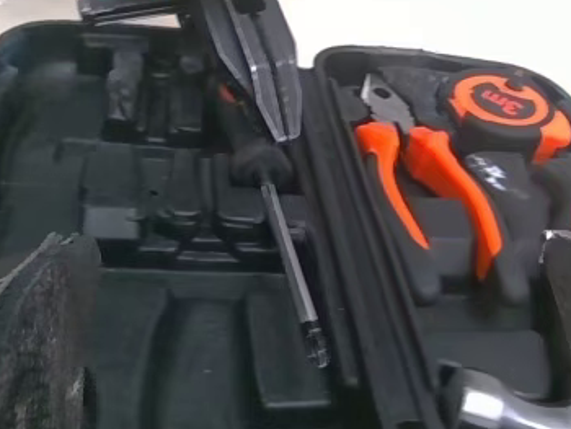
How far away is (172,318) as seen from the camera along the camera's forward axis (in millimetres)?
199

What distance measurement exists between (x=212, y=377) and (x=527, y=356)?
101 millimetres

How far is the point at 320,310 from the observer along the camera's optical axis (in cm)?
21.2

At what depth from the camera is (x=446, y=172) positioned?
0.886 feet

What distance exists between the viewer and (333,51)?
1.079 feet

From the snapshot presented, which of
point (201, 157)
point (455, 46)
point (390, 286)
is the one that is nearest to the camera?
point (390, 286)

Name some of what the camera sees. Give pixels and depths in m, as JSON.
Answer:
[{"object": "slotted screwdriver", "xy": [287, 266], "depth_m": 0.217}]

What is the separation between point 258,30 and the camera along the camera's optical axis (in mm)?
256

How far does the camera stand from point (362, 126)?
0.28 metres

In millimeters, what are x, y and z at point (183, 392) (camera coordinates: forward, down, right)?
(186, 51, -29)

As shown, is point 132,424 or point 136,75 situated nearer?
point 132,424

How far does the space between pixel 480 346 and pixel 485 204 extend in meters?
0.07

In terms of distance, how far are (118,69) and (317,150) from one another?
10.4 cm

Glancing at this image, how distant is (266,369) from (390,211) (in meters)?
0.08

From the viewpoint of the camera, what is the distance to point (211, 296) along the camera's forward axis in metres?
0.21

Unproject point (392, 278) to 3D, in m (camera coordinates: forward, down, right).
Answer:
(0.218, 0.021, 0.036)

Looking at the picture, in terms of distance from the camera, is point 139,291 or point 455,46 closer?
point 139,291

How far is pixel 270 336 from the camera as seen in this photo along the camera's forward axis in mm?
202
